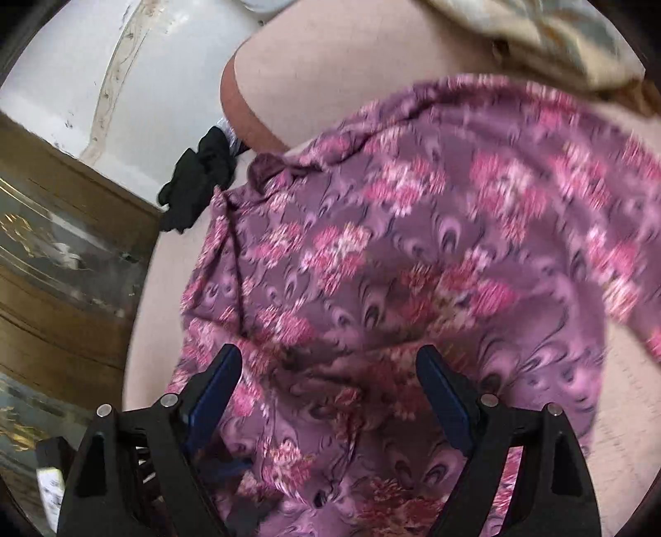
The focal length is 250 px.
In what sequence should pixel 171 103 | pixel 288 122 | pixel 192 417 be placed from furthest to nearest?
pixel 171 103
pixel 288 122
pixel 192 417

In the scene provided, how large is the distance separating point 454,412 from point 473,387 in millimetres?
12

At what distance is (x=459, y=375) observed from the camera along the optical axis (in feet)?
0.26

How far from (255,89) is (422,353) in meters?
0.45

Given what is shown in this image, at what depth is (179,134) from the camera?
0.78 meters

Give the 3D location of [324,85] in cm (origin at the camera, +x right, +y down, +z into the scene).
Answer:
(-0.7, -29.1, 30.4)

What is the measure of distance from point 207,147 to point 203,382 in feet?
1.73

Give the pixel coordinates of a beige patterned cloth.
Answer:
(558, 36)

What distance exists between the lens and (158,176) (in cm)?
100.9

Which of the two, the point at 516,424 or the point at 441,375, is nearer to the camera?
the point at 516,424

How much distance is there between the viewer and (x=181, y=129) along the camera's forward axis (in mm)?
754

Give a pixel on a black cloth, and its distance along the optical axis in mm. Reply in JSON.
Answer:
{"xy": [201, 174], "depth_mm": 439}

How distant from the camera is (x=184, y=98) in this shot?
0.62 metres

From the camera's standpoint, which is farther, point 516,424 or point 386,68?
point 386,68

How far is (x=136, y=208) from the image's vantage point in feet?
3.63

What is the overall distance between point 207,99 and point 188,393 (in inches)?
36.72

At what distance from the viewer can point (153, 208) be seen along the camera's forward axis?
3.738 ft

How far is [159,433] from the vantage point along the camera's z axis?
4.7 cm

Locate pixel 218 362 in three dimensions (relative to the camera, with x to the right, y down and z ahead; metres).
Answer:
(-0.043, 0.033, 0.089)
